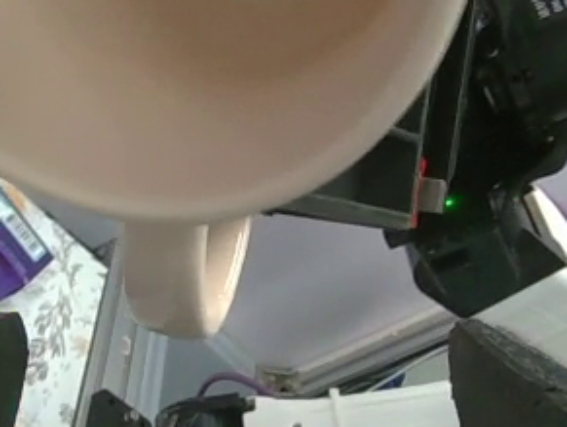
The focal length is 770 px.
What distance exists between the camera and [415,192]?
0.680 ft

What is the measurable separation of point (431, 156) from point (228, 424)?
1.146ft

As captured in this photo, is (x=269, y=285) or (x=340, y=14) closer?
(x=340, y=14)

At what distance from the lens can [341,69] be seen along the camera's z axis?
0.116 meters

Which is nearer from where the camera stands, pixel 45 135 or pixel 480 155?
pixel 45 135

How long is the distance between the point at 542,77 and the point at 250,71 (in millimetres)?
172

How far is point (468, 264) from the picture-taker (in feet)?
1.086

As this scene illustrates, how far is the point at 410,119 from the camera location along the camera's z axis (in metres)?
0.204

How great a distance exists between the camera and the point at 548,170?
1.035ft

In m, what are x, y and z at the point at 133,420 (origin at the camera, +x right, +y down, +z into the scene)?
(-0.131, 0.180, 0.657)

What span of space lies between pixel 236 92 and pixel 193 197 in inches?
1.24

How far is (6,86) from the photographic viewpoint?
115 mm

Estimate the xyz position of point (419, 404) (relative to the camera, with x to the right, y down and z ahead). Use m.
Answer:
(0.093, 0.130, 0.522)

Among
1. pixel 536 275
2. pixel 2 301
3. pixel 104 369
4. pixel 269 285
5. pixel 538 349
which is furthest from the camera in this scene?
pixel 269 285

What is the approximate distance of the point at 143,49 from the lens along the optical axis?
13.7 cm

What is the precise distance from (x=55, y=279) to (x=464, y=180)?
0.455 metres

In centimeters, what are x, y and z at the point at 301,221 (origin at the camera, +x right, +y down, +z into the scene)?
(1.8, 0.8, 79.2)

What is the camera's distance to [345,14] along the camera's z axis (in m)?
0.131

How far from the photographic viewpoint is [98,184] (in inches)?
4.24

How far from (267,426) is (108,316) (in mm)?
249

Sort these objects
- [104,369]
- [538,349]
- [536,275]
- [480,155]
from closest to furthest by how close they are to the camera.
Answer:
[480,155] → [536,275] → [538,349] → [104,369]

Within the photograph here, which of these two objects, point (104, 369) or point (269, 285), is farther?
point (269, 285)

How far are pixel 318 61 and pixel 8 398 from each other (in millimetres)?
80
